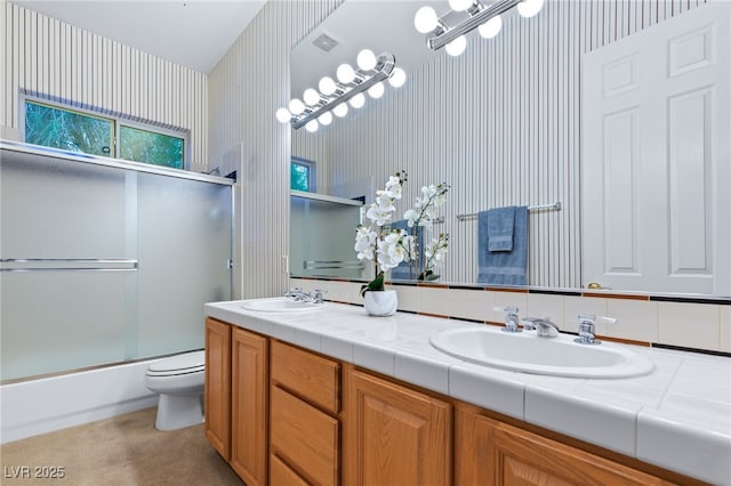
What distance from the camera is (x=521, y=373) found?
649 mm

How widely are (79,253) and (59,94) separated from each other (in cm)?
135

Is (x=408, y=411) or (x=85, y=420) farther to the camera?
(x=85, y=420)

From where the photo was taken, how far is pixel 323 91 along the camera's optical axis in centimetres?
196

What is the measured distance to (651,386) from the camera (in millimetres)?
595

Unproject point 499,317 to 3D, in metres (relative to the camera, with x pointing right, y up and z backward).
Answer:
(0.44, -0.24, -1.14)

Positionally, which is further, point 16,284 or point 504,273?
point 16,284

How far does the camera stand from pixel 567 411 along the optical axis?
54 centimetres

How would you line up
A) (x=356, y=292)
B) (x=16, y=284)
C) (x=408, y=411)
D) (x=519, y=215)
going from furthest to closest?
(x=16, y=284) > (x=356, y=292) > (x=519, y=215) > (x=408, y=411)

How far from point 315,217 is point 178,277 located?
138cm

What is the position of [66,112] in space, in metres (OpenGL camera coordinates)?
(-2.40, 1.05, -2.81)

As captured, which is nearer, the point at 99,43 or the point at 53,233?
the point at 53,233

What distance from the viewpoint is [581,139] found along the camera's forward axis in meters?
1.02

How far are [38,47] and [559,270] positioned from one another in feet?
12.1

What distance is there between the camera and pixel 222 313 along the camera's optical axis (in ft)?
5.20

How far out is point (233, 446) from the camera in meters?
1.49

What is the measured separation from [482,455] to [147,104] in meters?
3.63

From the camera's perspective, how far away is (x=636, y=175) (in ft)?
2.98

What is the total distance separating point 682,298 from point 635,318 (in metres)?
0.11

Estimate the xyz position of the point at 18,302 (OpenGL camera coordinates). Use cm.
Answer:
(-210, -36, -212)

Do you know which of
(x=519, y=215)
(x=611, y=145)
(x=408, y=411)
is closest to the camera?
(x=408, y=411)

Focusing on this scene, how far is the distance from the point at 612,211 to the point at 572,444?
673mm

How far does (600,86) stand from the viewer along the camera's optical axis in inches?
38.8
